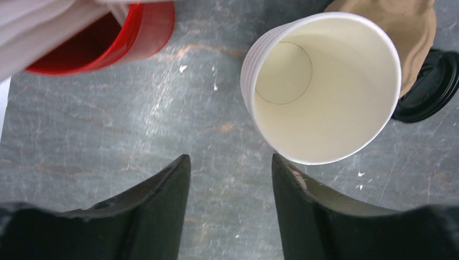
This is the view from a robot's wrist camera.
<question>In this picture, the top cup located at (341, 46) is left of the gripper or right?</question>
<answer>To center on the top cup located at (341, 46), the arm must translate right.</answer>
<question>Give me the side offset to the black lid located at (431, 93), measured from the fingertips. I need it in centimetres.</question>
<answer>The off-center distance of the black lid located at (431, 93) from the gripper centerline is 26.1 cm right.</answer>
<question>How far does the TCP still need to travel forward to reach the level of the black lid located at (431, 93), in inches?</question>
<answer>To be level with the black lid located at (431, 93), the gripper must still advance 5.8 in.</answer>
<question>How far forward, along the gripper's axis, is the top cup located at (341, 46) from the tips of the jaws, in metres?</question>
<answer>The approach-axis offset between the TCP and the top cup located at (341, 46) is 0.067 m.</answer>
